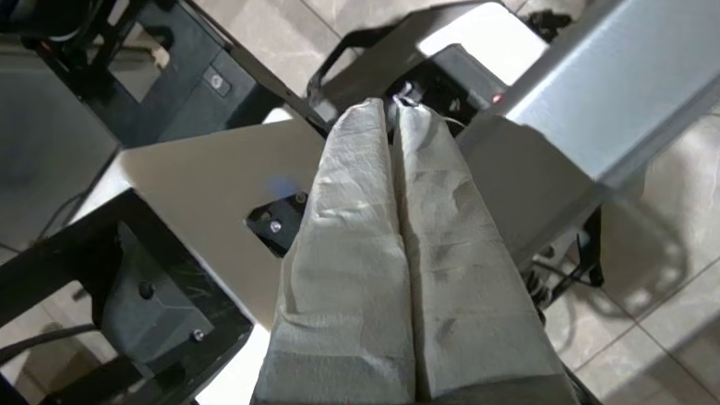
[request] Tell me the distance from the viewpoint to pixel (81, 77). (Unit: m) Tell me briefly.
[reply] Seen from the camera, pixel (81, 77) lies at a depth of 0.528 m.
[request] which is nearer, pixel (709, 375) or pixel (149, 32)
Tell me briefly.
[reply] Comparing pixel (709, 375) with pixel (149, 32), the nearer to the camera is pixel (149, 32).
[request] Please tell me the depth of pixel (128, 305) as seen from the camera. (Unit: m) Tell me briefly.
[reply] The camera sees pixel (128, 305) at a depth of 0.262 m.
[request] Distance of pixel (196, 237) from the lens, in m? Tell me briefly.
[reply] From where the picture was taken, pixel (196, 237) is about 0.277 m away.
